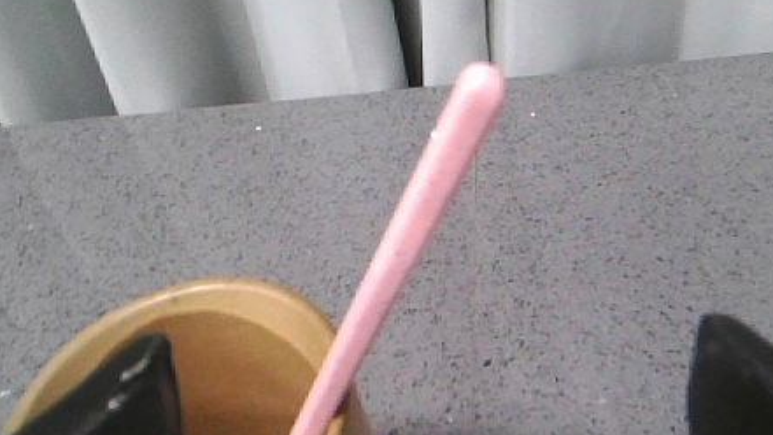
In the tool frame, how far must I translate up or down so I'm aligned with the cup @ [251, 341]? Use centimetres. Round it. Down by 6 centimetres.
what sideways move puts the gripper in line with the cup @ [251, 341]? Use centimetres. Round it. Left by 5 centimetres.
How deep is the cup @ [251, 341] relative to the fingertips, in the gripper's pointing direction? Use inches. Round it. 4 inches.
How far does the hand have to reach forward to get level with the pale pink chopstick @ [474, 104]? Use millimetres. 26 millimetres.
